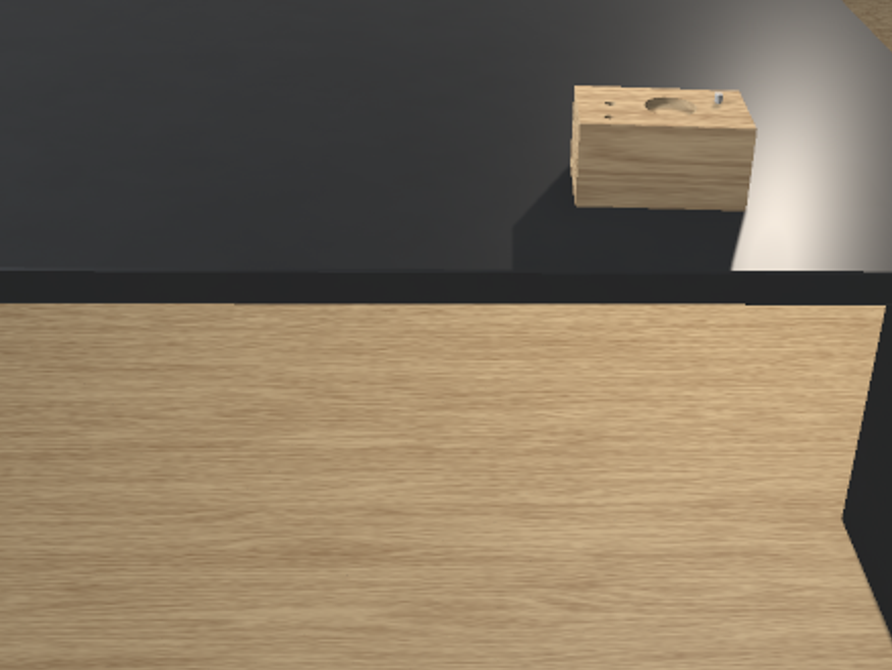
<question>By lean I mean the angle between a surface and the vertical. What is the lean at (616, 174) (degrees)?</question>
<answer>0°.</answer>
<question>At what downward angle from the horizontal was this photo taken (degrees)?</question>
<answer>31°.</answer>
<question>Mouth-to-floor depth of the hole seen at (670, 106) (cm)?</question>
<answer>0.6 centimeters.</answer>
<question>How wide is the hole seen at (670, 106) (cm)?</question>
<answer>4.5 centimeters.</answer>
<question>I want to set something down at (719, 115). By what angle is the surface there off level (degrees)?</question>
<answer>0°.</answer>
